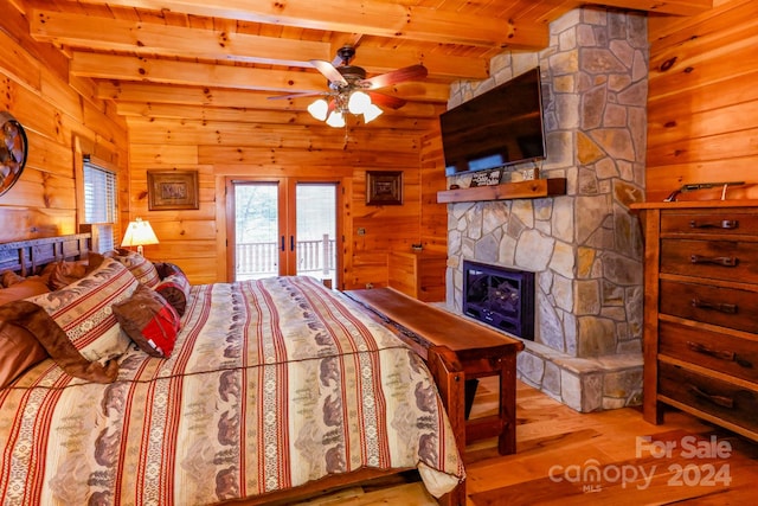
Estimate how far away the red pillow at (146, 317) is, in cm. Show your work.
Endpoints: (121, 301), (169, 356)
Actual size ~ 32.1 cm
Size in the image = sqrt((169 - 121)**2 + (356 - 301)**2) = 73 px
Focal length ~ 440 px
Distance from the camera = focal length * actual size / size in the image = 440 * 32.1 / 73 = 193.5 cm
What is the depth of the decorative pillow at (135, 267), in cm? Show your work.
Endpoints: (117, 248), (157, 284)
Actual size ~ 37.1 cm
Size in the image = sqrt((157 - 117)**2 + (284 - 248)**2) = 54 px
Distance from the camera = focal length * actual size / size in the image = 440 * 37.1 / 54 = 302.3 cm
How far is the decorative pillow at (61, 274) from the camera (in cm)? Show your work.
Endpoints: (45, 284), (86, 264)
Actual size ~ 24.7 cm
Size in the image = sqrt((86 - 45)**2 + (284 - 264)**2) = 46 px
Distance from the camera = focal length * actual size / size in the image = 440 * 24.7 / 46 = 236.3 cm
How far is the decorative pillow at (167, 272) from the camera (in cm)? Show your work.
Endpoints: (153, 263), (185, 276)
Actual size ~ 28.7 cm
Size in the image = sqrt((185 - 153)**2 + (276 - 263)**2) = 35 px
Distance from the camera = focal length * actual size / size in the image = 440 * 28.7 / 35 = 360.8 cm
